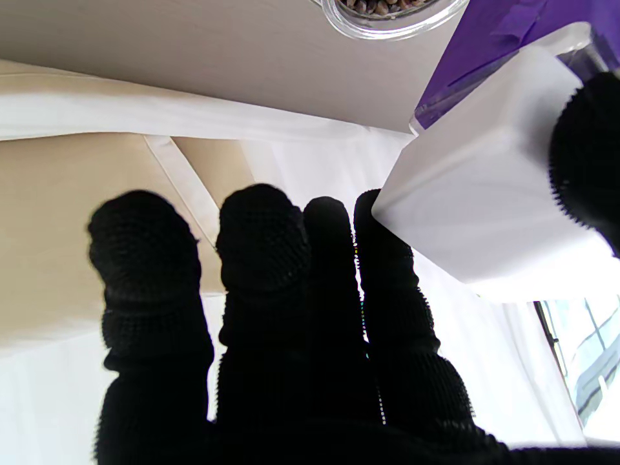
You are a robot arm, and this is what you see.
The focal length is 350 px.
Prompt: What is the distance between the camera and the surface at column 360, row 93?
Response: ~0.569 metres

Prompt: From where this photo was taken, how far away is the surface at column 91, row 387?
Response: ~0.321 metres

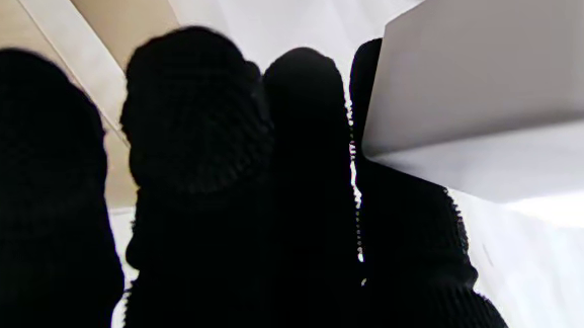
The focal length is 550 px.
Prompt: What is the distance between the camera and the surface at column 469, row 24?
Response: ~0.083 metres

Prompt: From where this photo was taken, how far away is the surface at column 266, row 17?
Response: ~0.536 metres

